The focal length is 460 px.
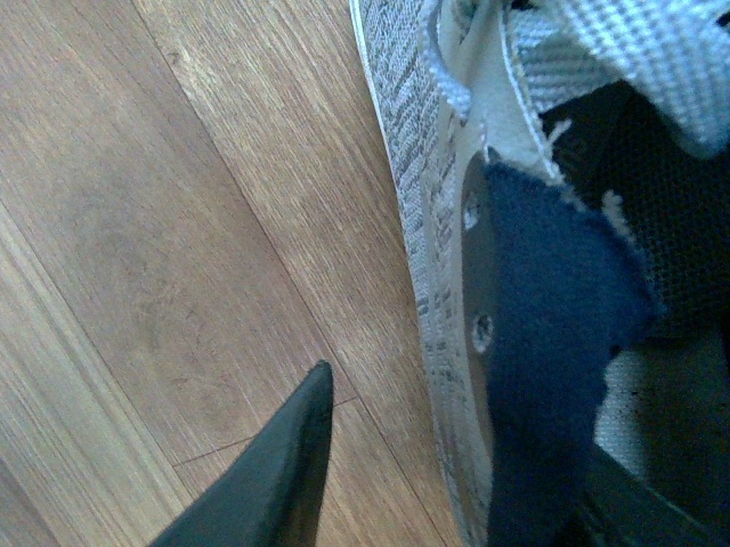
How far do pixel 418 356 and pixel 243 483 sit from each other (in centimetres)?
10.5

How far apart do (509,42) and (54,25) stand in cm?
18.4

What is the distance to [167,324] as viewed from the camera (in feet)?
0.605

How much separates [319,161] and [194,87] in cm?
5.2

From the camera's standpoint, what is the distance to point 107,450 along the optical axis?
0.683 feet

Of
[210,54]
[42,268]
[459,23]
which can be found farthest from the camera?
[42,268]

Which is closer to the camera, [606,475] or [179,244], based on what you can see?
[606,475]

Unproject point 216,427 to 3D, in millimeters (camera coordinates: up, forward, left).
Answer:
(-63, 192, 63)

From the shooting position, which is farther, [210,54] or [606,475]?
[210,54]

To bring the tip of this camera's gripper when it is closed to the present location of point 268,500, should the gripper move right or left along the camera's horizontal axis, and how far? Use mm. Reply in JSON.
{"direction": "left", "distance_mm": 22}

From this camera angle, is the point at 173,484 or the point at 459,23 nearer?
the point at 459,23

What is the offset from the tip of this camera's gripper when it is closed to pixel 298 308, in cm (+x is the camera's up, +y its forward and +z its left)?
(1.1, 6.8, 3.3)

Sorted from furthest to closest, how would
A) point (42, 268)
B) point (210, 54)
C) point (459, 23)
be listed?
point (42, 268) → point (210, 54) → point (459, 23)

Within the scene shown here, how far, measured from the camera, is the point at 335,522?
0.189 metres

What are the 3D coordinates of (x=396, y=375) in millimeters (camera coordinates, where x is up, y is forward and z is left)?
(-35, 167, -12)

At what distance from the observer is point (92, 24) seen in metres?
0.162

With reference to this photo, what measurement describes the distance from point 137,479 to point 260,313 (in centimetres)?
10.9

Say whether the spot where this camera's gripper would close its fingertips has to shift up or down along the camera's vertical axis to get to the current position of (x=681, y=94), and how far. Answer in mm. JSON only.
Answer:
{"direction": "up", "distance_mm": 41}

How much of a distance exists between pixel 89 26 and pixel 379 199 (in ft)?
0.401

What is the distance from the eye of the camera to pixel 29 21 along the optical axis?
167mm

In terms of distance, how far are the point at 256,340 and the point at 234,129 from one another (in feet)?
0.257

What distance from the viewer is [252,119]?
157 mm

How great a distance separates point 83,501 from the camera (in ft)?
0.719

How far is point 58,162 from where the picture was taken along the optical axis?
0.178 m

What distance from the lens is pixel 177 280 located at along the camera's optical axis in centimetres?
17.9

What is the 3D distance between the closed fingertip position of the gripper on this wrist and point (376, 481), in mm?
98

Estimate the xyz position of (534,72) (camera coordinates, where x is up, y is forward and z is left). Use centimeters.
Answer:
(2.4, 5.3, -2.0)
